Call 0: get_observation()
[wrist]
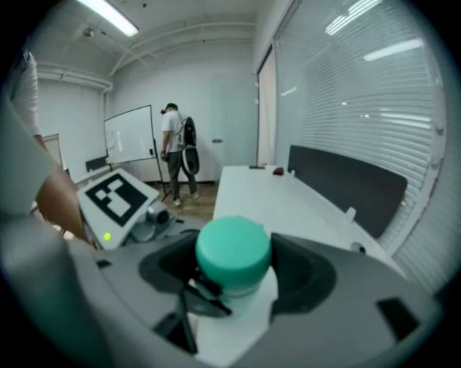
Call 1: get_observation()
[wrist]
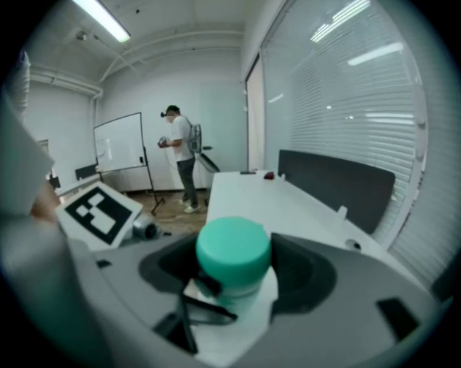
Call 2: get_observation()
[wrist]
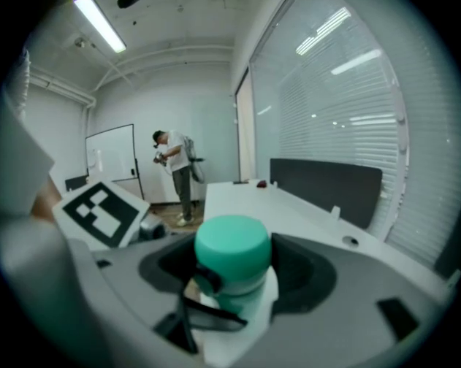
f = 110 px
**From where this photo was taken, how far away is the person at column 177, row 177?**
Depth: 1.56 meters.

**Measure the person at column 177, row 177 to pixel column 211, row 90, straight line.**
They're about 2.07 meters apart.

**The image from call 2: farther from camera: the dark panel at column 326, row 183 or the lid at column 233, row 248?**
Looks like the dark panel.

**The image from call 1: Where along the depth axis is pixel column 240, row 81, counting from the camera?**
That's 1.75 meters.

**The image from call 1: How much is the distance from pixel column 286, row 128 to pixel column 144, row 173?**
3.04 meters or so.

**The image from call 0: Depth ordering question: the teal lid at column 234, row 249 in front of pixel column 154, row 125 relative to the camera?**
yep

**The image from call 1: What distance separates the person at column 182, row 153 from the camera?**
Its depth is about 1.46 meters.

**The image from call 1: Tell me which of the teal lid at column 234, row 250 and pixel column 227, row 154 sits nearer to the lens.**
The teal lid at column 234, row 250 is nearer the lens.

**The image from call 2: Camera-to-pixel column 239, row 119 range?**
Approximately 2.12 meters.

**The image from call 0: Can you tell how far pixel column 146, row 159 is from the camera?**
Pixel column 146, row 159 sits about 1.74 meters away.

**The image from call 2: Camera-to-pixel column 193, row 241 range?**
It's 0.08 meters away.

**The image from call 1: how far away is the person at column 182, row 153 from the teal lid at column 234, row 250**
Straight line: 1.62 meters.

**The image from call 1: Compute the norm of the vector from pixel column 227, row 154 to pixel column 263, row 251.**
About 2.32 meters apart.

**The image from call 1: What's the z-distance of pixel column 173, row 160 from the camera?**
Around 2.35 meters.

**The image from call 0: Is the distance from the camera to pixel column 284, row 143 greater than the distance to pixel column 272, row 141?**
nope

